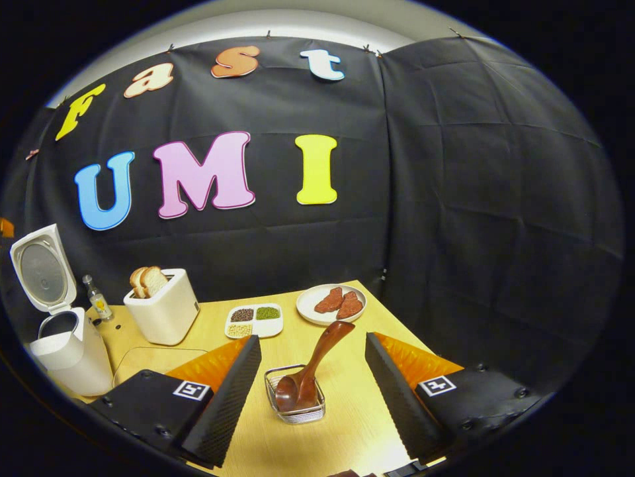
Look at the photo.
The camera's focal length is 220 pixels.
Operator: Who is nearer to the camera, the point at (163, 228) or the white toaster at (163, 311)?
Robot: The white toaster at (163, 311).
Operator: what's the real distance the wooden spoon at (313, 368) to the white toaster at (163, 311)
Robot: 37.8 centimeters.
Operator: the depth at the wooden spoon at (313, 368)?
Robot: 24.1 centimeters.
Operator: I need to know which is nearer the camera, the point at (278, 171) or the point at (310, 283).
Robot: The point at (278, 171).
